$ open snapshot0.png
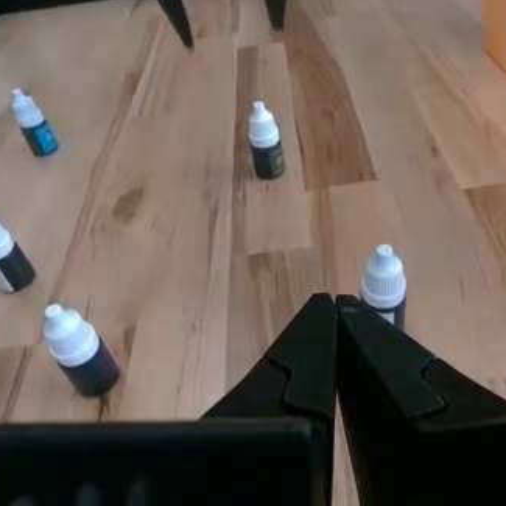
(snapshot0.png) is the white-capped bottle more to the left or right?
Right
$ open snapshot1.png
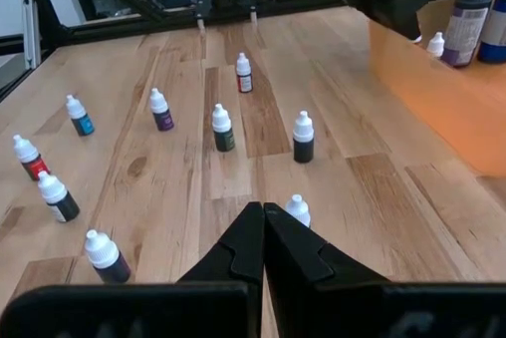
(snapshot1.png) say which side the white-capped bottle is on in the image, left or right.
Left
